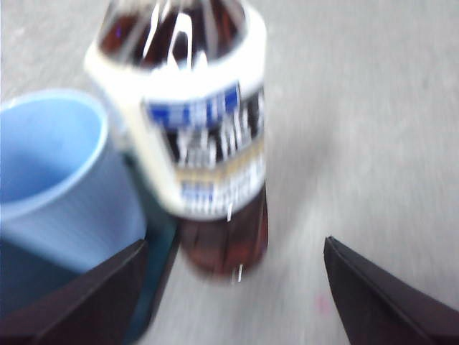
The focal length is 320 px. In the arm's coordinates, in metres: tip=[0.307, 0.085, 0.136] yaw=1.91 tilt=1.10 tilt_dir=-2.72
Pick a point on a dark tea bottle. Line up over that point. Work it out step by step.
Dark tea bottle: at (190, 137)
Going straight down, the gripper lands at: (259, 333)
Error right in the picture ≈ -0.011 m
Error up in the picture ≈ 0.020 m
Picture right, in the arm's axes = (cos(yaw), sin(yaw)) = (cos(1.91), sin(1.91)) = (-0.333, 0.943)
Picture up, in the arm's axes = (-sin(yaw), cos(yaw)) = (-0.943, -0.333)
Move = error right × picture right + error up × picture up = -0.011 × (-0.333, 0.943) + 0.020 × (-0.943, -0.333) = (-0.015, -0.017) m
Goal = tip + move = (0.307, 0.085) + (-0.015, -0.017) = (0.292, 0.068) m
Distance to move = √((-0.015)² + (-0.017)²) = 0.023 m
Lined up already (within 0.02 m)? 0.023 ≥ 0.02, so no
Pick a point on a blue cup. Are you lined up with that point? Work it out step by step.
Blue cup: at (54, 180)
Going straight down, the gripper lands at: (259, 333)
Error right in the picture ≈ -0.133 m
Error up in the picture ≈ 0.083 m
Picture right, in the arm's axes = (cos(yaw), sin(yaw)) = (cos(1.91), sin(1.91)) = (-0.333, 0.943)
Picture up, in the arm's axes = (-sin(yaw), cos(yaw)) = (-0.943, -0.333)
Move = error right × picture right + error up × picture up = -0.133 × (-0.333, 0.943) + 0.083 × (-0.943, -0.333) = (-0.034, -0.153) m
Goal = tip + move = (0.307, 0.085) + (-0.034, -0.153) = (0.273, -0.068) m
Distance to move = √((-0.034)² + (-0.153)²) = 0.157 m
Lined up (within 0.02 m)? 0.157 ≥ 0.02, so no
